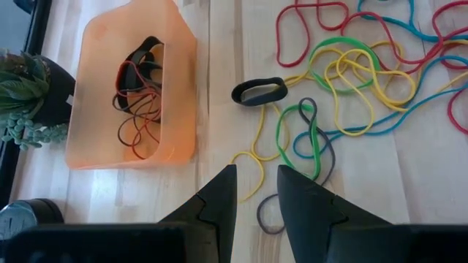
1. which direction does the translucent orange bin at pixel (118,31) need to be dragged to reach the small potted plant, right or left?
A. left B. right
A
2. Would a 9 cm advance of the gripper leave its fingertips short of the spot where they're even with the small potted plant?
A. Yes B. No
A
3. Would the fingertips end up beyond the translucent orange bin at pixel (118,31) if the gripper moved forward exactly 16 cm?
A. Yes B. No
B
4. Assuming the small potted plant stays put, should the translucent orange bin at pixel (118,31) be carried down or up in the picture to reach it?
A. up B. down
B
